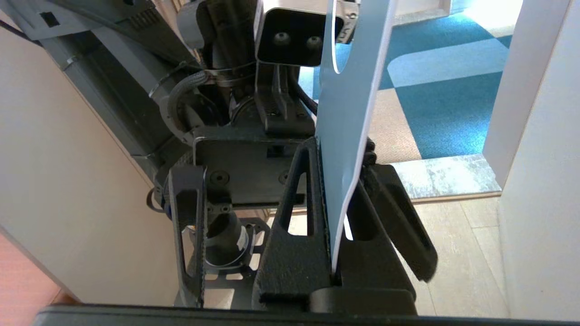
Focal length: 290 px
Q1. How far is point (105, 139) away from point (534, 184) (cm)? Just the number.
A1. 110.0

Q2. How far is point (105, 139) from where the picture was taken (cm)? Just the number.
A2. 73.0

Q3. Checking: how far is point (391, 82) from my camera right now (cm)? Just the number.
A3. 190.7

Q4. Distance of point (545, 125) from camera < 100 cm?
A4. yes

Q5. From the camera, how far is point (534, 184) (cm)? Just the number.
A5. 74.5

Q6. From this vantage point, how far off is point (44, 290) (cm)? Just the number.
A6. 63.1

